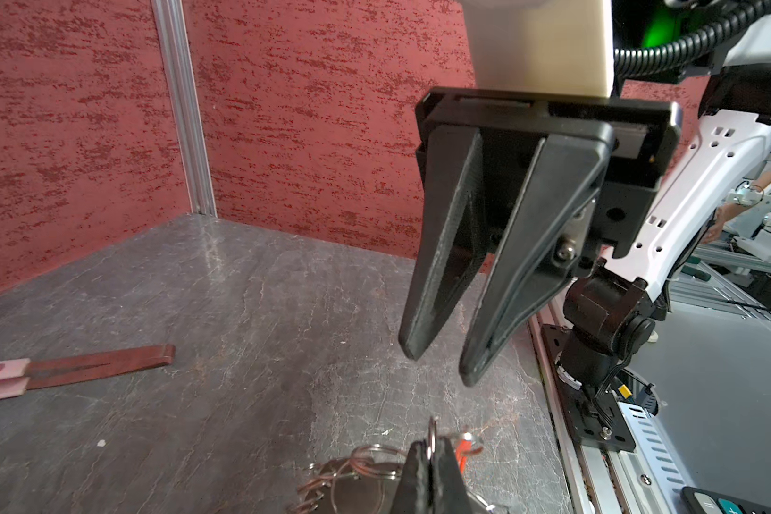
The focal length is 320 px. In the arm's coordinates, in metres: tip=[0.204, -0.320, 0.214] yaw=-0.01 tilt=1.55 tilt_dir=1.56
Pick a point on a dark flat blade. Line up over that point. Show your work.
Dark flat blade: pixel (78, 368)
Going straight down, the gripper lands: below the picture
Error right in the picture ~ -0.339 m
Error up in the picture ~ 0.195 m
Picture right, in the arm's axes = (cos(yaw), sin(yaw)) = (cos(-0.01), sin(-0.01)) = (1.000, -0.010)
Picture up, in the arm's axes = (-sin(yaw), cos(yaw)) = (0.010, 1.000)
Move = error right * picture right + error up * picture up = -0.339 * (1.000, -0.010) + 0.195 * (0.010, 1.000) = (-0.337, 0.198) m
Goal = tip + move = (0.204, -0.320) + (-0.337, 0.198) = (-0.133, -0.122) m
Distance to move = sqrt((-0.337)**2 + 0.198**2) = 0.391 m
Already lined up (within 0.02 m)? 0.391 >= 0.02, so no
